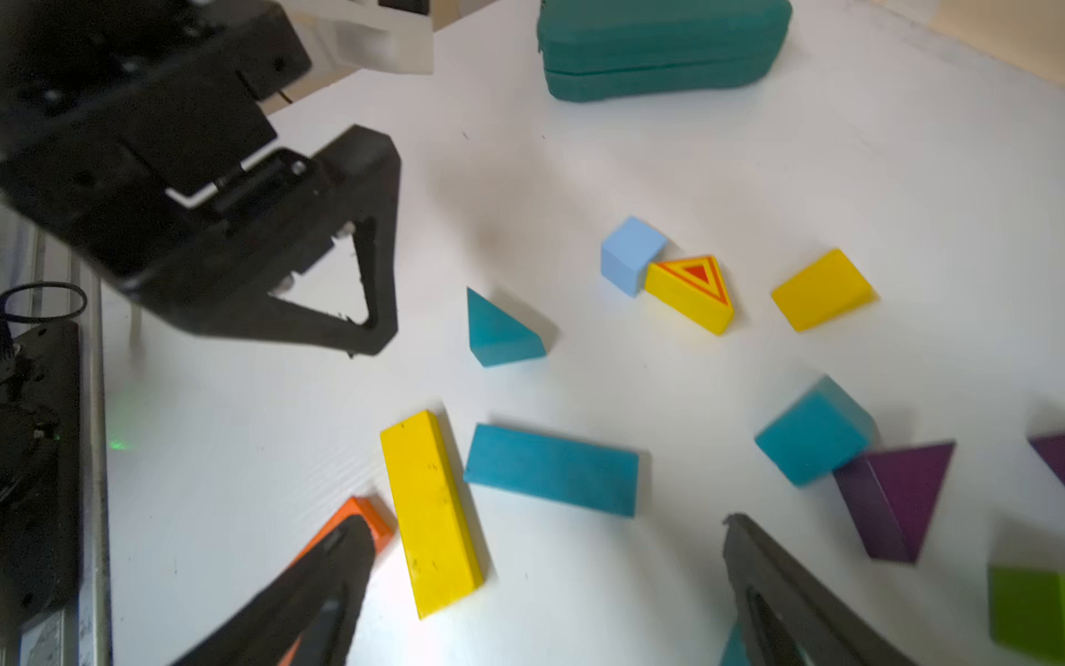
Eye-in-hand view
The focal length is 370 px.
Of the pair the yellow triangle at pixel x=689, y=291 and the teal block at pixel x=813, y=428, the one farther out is the yellow triangle.
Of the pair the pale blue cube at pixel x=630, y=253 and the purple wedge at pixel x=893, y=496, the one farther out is the pale blue cube.
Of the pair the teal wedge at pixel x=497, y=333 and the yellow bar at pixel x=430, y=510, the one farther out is the teal wedge.
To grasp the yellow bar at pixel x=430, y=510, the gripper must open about 34 mm.
